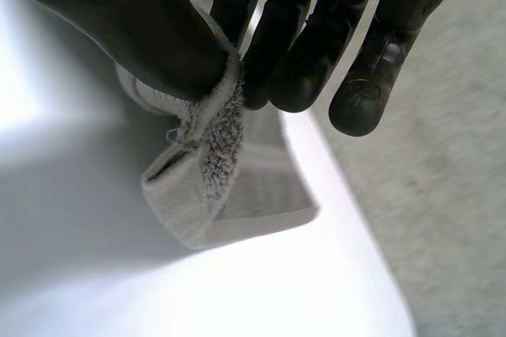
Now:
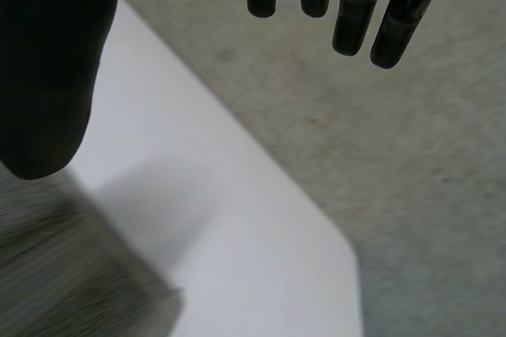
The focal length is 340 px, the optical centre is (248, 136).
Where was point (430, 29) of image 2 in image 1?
out of view
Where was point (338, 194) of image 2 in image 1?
[416, 265]
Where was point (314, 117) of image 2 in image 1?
[415, 179]
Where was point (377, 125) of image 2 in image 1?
[484, 208]
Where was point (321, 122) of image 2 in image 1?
[421, 186]
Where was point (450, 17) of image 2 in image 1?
out of view
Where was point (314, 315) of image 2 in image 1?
out of view
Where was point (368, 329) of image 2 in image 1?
out of view
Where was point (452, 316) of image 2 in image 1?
out of view
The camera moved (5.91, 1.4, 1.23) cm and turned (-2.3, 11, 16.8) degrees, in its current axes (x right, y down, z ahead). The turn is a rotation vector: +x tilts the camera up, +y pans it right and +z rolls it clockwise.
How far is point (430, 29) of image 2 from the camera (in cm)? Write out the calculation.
In image 1: out of view, so can't triangulate
Depth ≈ 53.4 cm
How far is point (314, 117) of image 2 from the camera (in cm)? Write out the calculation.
In image 1: (415, 179)
Lens distortion: small
Corrected for the turn = (415, 179) rotated by (2.3, -11, -16.8) degrees = (344, 125)
Disparity in x = 344 - 314 = 30 px
Pixels from centre = 344 - 248 = 96 px
Depth = (focal length · move right - pixels from centre · move ahead) / disparity = (340 · 5.91 - 96 · 1.23) / 30 = (2009.4 - 118.08) / 30 = 1891.32 / 30 = 63.0 cm
